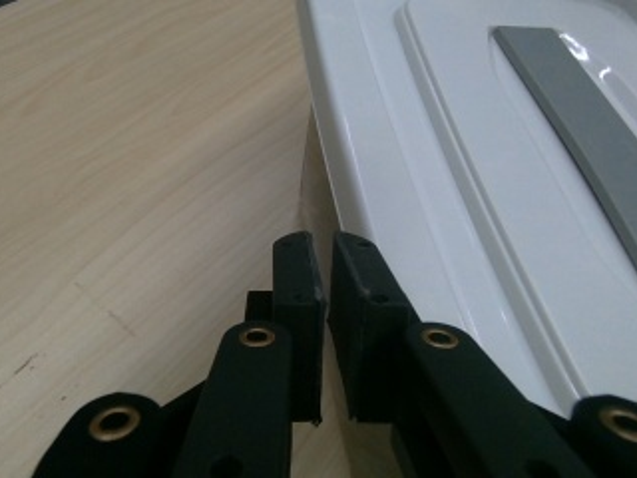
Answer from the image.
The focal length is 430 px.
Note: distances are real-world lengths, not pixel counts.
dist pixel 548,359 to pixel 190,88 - 294 mm
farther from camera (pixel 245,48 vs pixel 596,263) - pixel 245,48
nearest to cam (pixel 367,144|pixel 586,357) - pixel 586,357
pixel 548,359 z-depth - 110 mm
